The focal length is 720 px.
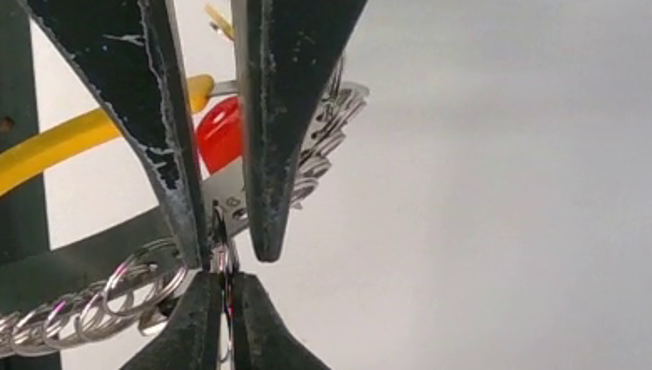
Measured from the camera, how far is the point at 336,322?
41.8cm

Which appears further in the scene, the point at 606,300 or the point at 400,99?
the point at 606,300

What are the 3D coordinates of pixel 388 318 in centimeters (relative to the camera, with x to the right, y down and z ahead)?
(3.5, 7.8, 42.4)

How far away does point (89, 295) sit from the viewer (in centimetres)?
16.2

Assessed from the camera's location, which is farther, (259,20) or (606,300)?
(606,300)

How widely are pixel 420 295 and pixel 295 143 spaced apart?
0.314m

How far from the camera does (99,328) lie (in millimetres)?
163

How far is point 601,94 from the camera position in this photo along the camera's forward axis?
38.7cm

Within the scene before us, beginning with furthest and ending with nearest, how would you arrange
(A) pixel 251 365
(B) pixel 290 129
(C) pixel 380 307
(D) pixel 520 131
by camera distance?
(C) pixel 380 307 → (D) pixel 520 131 → (B) pixel 290 129 → (A) pixel 251 365

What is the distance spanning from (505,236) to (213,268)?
29.5 centimetres

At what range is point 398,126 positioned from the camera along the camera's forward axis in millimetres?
373

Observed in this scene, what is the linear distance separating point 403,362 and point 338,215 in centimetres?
11.2

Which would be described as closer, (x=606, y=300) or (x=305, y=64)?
(x=305, y=64)

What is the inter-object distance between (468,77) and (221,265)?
0.247m

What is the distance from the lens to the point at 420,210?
0.397 meters

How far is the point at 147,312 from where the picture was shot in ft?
0.537

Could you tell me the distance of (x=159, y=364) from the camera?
9.2 cm

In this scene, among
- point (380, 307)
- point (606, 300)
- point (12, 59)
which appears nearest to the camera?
point (12, 59)

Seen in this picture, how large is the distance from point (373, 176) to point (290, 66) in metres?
0.279

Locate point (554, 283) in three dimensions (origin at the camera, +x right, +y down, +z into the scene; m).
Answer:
(0.130, 0.057, 0.434)

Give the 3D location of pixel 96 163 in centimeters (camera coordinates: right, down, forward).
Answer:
(-11.6, -1.1, 35.0)

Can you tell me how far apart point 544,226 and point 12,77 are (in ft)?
0.959

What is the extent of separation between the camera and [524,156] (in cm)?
39.4
